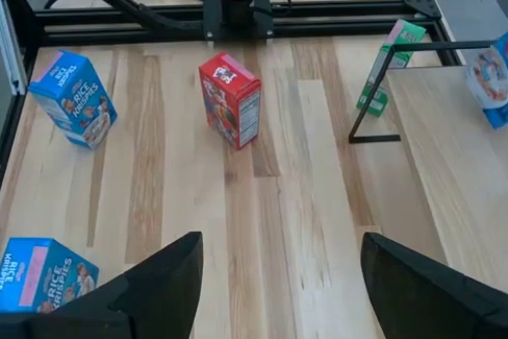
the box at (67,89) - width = 8.1 centimetres
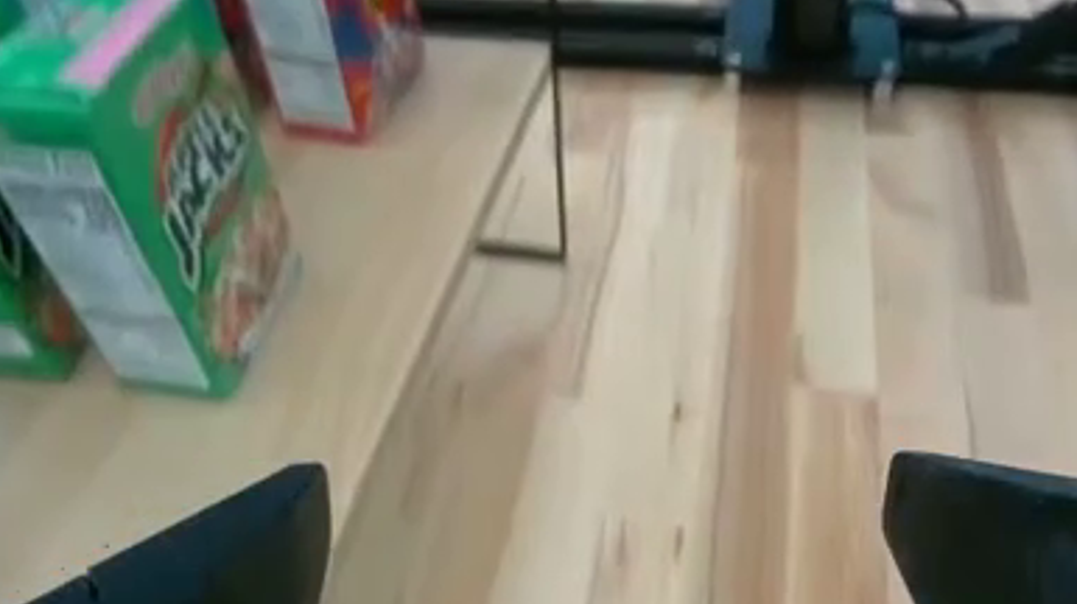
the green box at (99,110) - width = 7.7 centimetres
